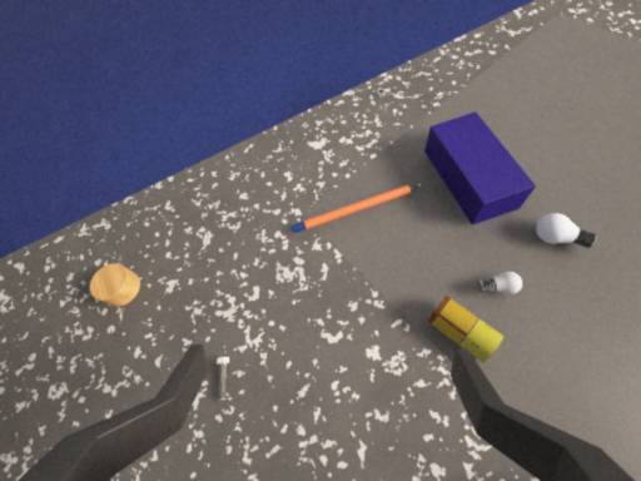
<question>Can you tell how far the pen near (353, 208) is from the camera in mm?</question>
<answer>339 millimeters</answer>
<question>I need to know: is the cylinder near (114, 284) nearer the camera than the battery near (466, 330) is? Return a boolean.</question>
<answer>False</answer>
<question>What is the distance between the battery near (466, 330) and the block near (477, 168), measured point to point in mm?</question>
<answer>147 millimeters</answer>
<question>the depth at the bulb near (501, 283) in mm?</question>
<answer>279 millimeters</answer>
